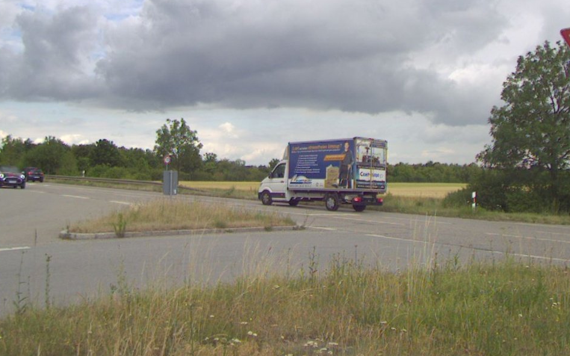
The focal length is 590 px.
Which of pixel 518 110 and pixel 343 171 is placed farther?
pixel 518 110

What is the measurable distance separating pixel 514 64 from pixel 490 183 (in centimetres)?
629

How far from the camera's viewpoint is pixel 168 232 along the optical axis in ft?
40.4

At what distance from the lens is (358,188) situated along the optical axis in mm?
25770

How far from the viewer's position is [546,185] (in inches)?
1247

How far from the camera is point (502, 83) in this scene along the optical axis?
30.7 metres

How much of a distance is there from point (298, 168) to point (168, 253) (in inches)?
727

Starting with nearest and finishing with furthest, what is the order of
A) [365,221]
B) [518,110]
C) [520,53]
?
[365,221] → [518,110] → [520,53]

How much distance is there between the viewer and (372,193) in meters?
25.3

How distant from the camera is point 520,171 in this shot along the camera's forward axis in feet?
102

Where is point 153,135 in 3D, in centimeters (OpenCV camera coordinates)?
(-1272, -394, 5632)

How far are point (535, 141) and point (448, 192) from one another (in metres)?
7.17

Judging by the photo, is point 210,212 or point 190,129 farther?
point 190,129

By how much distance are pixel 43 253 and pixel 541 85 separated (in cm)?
2814

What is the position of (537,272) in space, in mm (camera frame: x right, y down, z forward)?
(2979, 1076, 7231)

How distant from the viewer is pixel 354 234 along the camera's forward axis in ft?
41.7

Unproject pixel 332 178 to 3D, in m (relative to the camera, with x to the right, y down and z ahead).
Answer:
(2.06, 0.00, 26.14)

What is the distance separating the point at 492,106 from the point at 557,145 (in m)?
6.82

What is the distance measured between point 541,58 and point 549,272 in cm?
2733

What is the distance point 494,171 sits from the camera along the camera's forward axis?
3345 cm

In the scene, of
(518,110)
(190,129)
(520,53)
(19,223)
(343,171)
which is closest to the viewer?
(19,223)

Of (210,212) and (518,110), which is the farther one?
(518,110)

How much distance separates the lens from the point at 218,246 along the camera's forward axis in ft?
34.8
